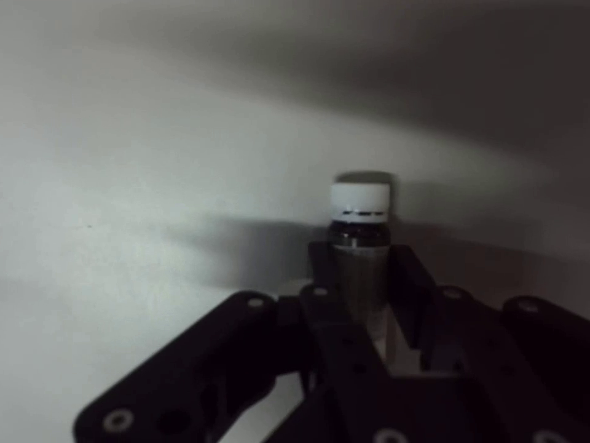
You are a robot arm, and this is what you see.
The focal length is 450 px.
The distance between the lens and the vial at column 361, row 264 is 15.8 centimeters.
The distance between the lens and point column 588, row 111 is 17.7 centimeters.
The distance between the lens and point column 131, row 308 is 18.2 centimeters.
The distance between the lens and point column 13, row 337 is 18.2 centimeters.
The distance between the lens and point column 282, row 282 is 18.2 centimeters.
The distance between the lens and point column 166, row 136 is 17.4 centimeters.
